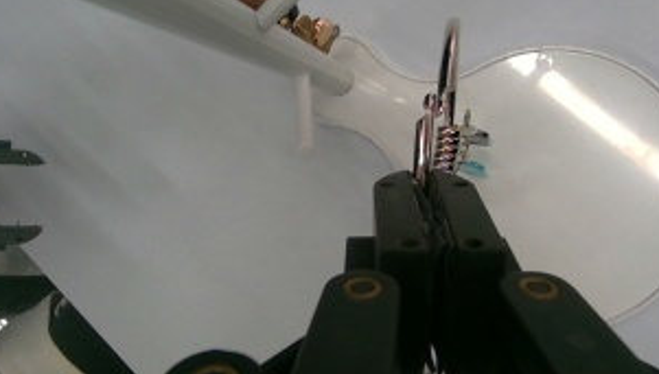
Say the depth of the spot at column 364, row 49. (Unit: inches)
Somewhere near 11.8 inches.
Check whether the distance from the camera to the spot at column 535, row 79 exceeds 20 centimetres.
Yes
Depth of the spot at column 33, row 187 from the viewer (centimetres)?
Maybe 40.8 centimetres.
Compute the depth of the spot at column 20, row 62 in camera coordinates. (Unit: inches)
15.8 inches or so.
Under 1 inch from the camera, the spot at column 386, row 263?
No
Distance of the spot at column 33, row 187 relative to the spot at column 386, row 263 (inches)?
roughly 16.1 inches
